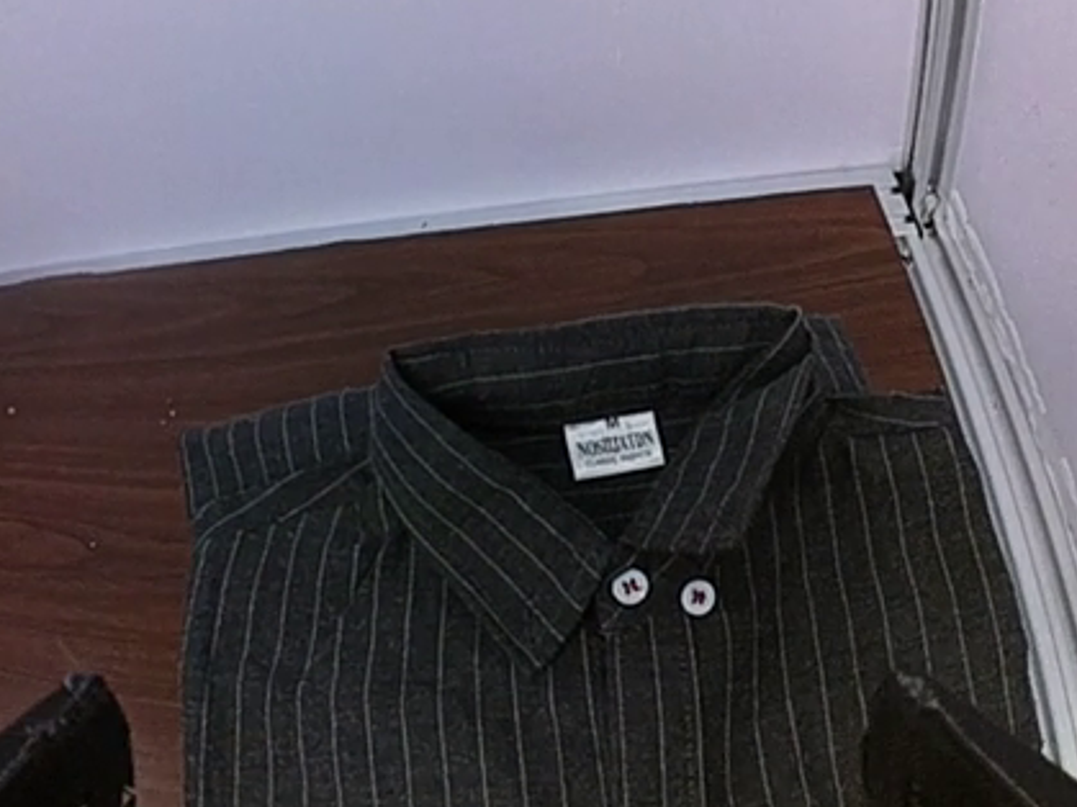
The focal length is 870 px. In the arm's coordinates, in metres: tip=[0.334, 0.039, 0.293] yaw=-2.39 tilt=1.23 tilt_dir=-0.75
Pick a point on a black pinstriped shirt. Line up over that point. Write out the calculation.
Black pinstriped shirt: at (602, 666)
Going straight down, the gripper lands: below the picture
Error right in the picture ≈ 0.001 m
Error up in the picture ≈ 0.067 m
Picture right, in the arm's axes = (cos(yaw), sin(yaw)) = (cos(-2.39), sin(-2.39)) = (-0.731, -0.683)
Picture up, in the arm's axes = (-sin(yaw), cos(yaw)) = (0.683, -0.731)
Move = error right × picture right + error up × picture up = 0.001 × (-0.731, -0.683) + 0.067 × (0.683, -0.731) = (0.045, -0.050) m
Target = tip + move = (0.334, 0.039) + (0.045, -0.050) = (0.379, -0.011) m
Length of the move = √(0.045² + (-0.050)²) = 0.067 m
Already lined up (within 0.02 m)? 0.067 ≥ 0.02, so no
